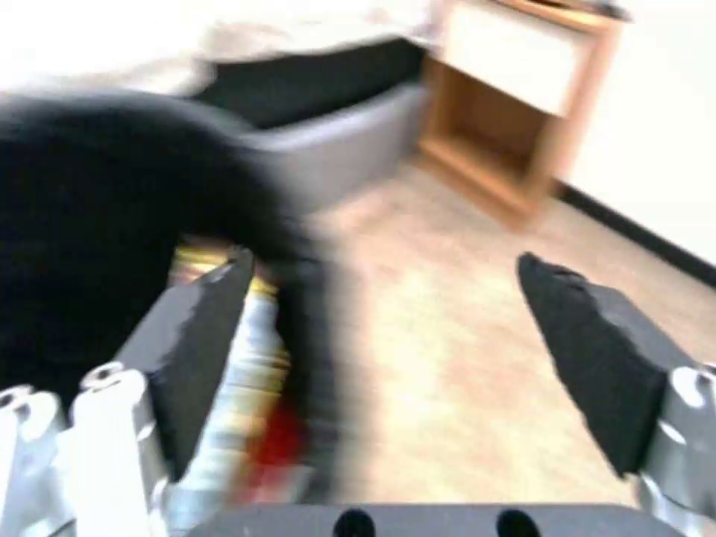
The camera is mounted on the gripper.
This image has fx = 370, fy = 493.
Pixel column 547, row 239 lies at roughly 109.1 centimetres from the camera.
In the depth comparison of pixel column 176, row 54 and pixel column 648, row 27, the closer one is pixel column 176, row 54.
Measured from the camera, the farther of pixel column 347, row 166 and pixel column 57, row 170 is pixel column 347, row 166.
